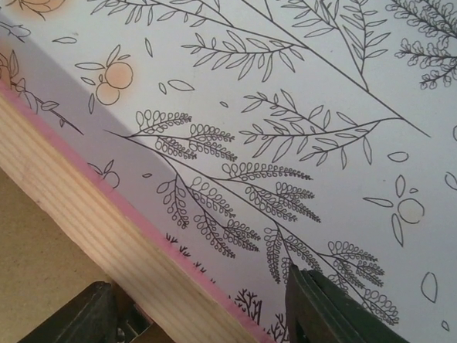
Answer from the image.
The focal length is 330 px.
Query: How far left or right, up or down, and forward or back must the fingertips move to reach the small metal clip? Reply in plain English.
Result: Expressed in the hand's own frame, the displacement to the small metal clip is 2.0 cm left, 1.3 cm down and 0.2 cm forward.
